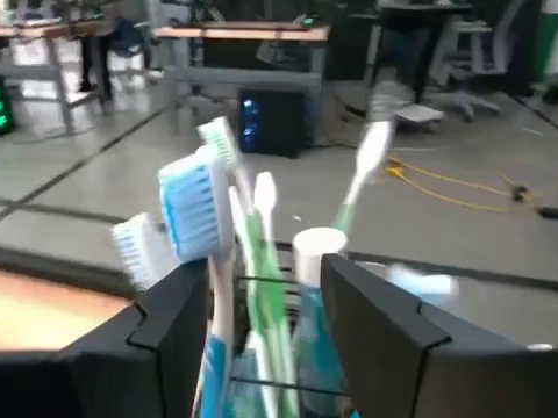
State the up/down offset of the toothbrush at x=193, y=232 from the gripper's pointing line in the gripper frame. 1.5 cm up
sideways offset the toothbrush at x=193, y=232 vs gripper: 2.1 cm left
